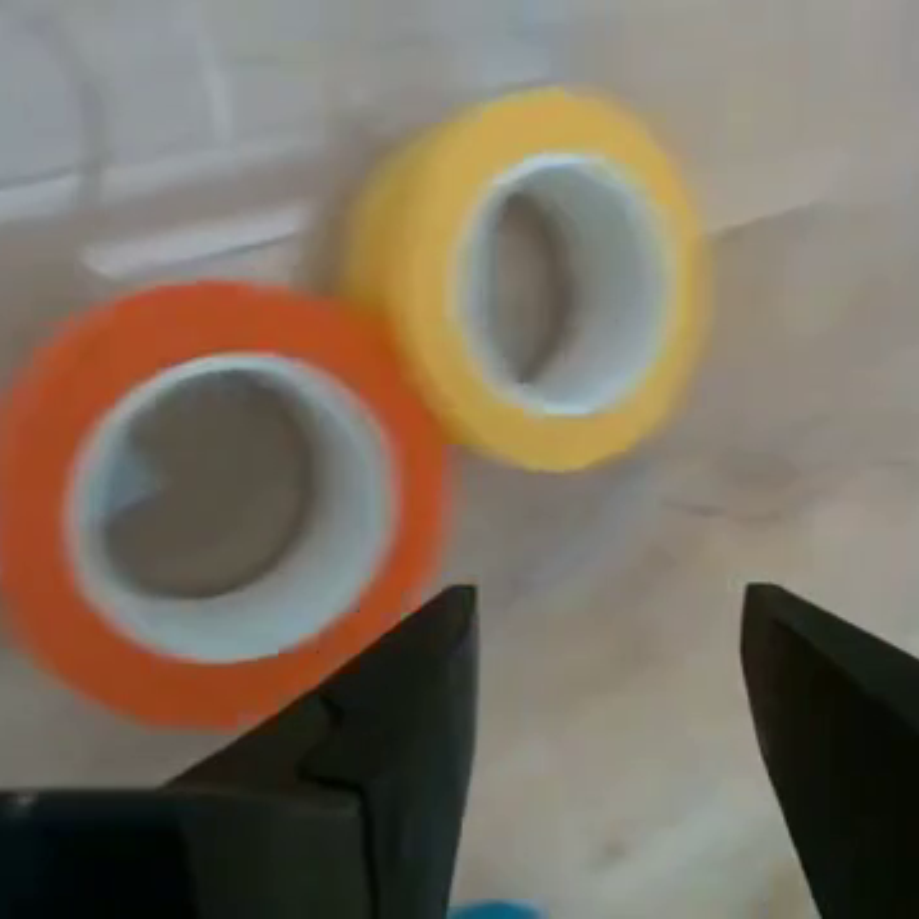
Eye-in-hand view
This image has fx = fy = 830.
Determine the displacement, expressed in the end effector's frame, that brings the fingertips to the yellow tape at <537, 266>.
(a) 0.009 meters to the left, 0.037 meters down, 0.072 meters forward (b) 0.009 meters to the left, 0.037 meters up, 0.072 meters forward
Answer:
(b)
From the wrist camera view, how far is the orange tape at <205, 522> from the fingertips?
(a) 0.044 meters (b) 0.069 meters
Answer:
(b)
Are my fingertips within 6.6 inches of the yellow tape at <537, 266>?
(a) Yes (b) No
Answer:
(a)
